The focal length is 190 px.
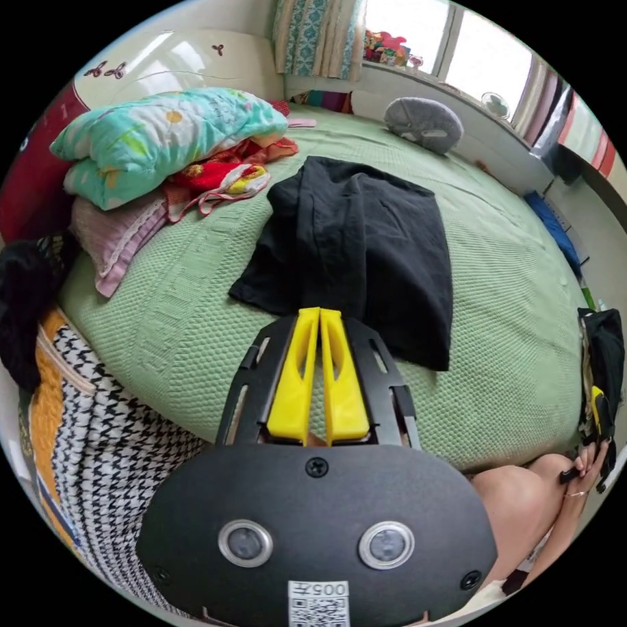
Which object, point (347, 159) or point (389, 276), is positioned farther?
point (347, 159)

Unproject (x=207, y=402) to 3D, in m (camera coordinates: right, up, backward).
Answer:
(-0.117, -0.096, -0.179)

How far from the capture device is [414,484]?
3.8cm

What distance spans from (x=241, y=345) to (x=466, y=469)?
37.0 centimetres

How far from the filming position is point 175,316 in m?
0.202

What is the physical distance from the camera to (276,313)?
216mm

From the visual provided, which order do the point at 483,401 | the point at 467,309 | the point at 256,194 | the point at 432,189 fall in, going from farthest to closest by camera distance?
the point at 432,189 > the point at 256,194 > the point at 467,309 > the point at 483,401

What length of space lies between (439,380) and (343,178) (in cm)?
37.9

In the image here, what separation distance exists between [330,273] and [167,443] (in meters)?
0.471

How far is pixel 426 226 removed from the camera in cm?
27.3

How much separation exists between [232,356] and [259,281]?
3.70 inches

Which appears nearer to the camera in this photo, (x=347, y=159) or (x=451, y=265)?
(x=451, y=265)

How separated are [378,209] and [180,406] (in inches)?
15.18

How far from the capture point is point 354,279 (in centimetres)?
20.1

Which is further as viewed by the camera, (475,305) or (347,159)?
(347,159)

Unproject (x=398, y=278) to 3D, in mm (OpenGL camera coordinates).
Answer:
(96, 41, -204)

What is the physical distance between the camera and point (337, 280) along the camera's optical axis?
0.664ft

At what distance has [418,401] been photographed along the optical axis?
19.3cm

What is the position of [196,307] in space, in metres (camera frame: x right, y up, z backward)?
(-0.144, 0.008, -0.211)

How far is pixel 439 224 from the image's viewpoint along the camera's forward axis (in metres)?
0.288

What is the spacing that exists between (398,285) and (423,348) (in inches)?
3.26

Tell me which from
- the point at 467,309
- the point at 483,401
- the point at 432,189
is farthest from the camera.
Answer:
the point at 432,189

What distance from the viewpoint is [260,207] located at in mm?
289
